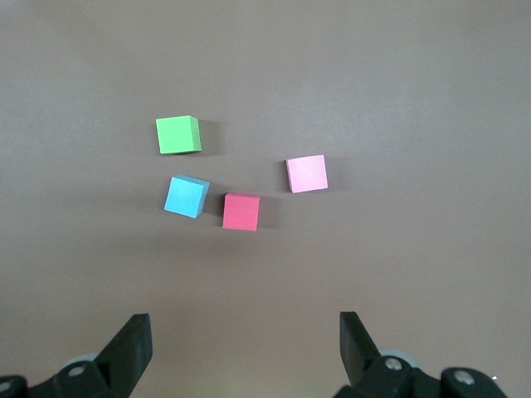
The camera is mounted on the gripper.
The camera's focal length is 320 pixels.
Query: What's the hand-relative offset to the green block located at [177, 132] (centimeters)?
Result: left 13.9, then up 13.1, then forward 40.6
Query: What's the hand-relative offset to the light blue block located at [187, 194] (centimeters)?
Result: left 12.7, then up 2.3, then forward 41.1
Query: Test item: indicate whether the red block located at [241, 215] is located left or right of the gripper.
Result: left
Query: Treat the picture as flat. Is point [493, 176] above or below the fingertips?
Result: above
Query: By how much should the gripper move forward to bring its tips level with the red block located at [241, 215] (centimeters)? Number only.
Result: 40.9
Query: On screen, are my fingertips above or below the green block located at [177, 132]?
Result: below
